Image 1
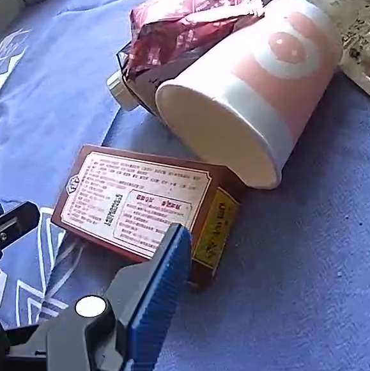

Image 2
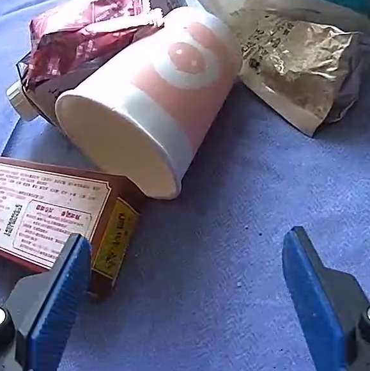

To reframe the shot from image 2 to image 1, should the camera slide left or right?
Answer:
left
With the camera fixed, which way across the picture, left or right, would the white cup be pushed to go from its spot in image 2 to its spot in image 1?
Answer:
right
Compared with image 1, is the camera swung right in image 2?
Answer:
yes
